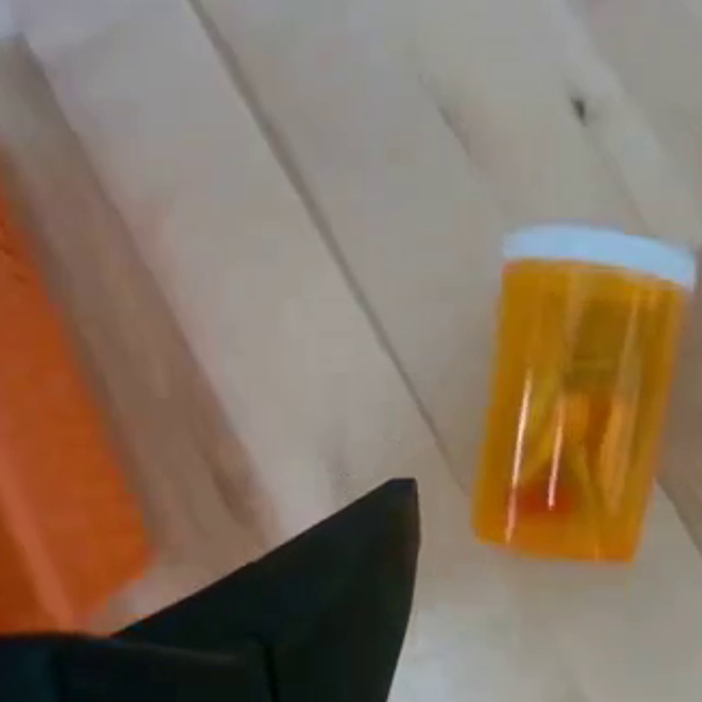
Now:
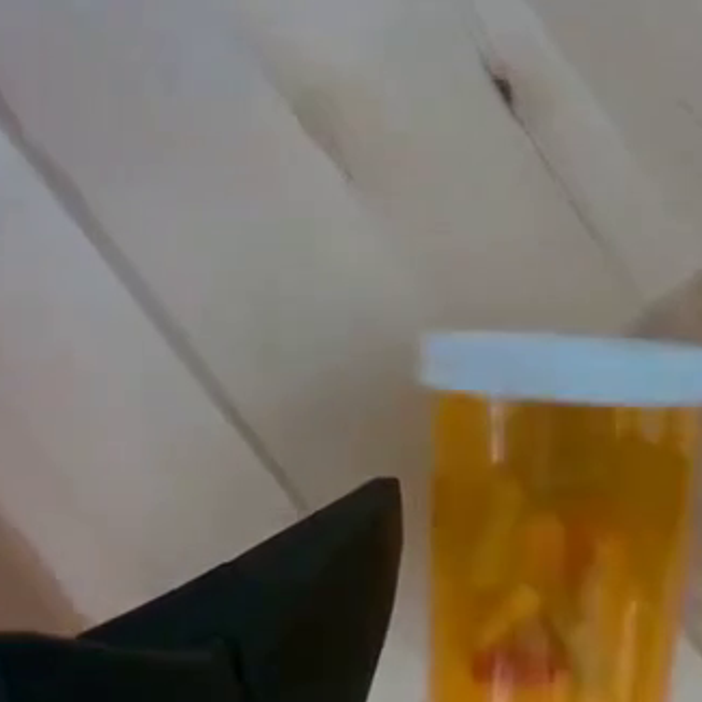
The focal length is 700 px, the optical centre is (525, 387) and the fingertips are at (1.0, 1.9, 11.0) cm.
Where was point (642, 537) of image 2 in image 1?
[641, 405]
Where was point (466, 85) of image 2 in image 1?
[553, 102]
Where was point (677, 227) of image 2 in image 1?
[692, 208]
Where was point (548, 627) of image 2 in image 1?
[567, 464]
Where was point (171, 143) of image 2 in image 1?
[356, 125]
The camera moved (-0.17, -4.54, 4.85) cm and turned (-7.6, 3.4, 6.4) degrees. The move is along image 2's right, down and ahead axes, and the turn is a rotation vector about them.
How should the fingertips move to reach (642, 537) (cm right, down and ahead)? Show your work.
Match in image 1: (641, 405)
Lens distortion: small
Without the rotation = (641, 405) rotated by (7.6, -3.4, -6.4) degrees = (595, 301)
Disparity in y = 301 − 537 = -236 px
Pixels from centre = 301 − 387 = -86 px
Depth = (focal length × move down − pixels from centre × move ahead) / disparity = (700 × (-4.54) − (-86) × 4.85) / (-236) = (-3178 − (-417.1)) / (-236) = -2760.9 / (-236) = 11.7 cm
Right of the camera = (x − centre x) × depth / focal length = (642 − 525) × 11.7 / 700 = 2.0 cm
Down from the camera = (y − centre y) × depth / focal length = (537 − 387) × 11.7 / 700 = 2.5 cm
Offset = (right, down, depth) − fingertips = (2.0, 2.5, 11.7) − (1.0, 1.9, 11.0) = (1.0, 0.6, 0.7) cm
Between the fingers? yes
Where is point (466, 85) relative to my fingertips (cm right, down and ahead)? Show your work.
Match in image 1: (553, 102)
Lens distortion: small
Without the rotation = (553, 102) rotated by (7.6, -3.4, -6.4) degrees = (472, -12)
Disparity in y = -12 − 85 = -97 px
Pixels from centre = -12 − 387 = -399 px
Depth = (focal length × move down − pixels from centre × move ahead) / disparity = (700 × (-4.54) − (-399) × 4.85) / (-97) = (-3178 − (-1935.15)) / (-97) = -1242.85 / (-97) = 12.8 cm
Right of the camera = (x − centre x) × depth / focal length = (466 − 525) × 12.8 / 700 = -1.1 cm
Down from the camera = (y − centre y) × depth / focal length = (85 − 387) × 12.8 / 700 = -5.5 cm
Offset = (right, down, depth) − fingertips = (-1.1, -5.5, 12.8) − (1.0, 1.9, 11.0) = (-2.1, -7.4, 1.8) cm
Between the fingers? no
